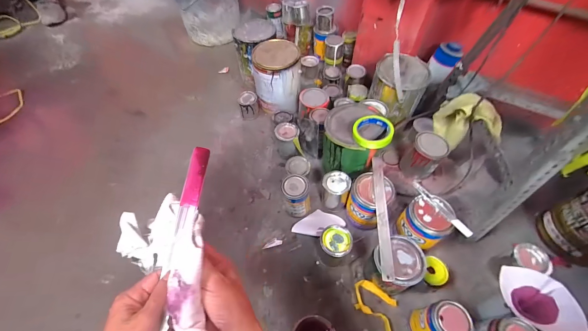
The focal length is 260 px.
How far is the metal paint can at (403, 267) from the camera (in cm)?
61.5
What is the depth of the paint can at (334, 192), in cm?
75.5
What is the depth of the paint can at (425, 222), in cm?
64.6
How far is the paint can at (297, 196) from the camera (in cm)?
72.2
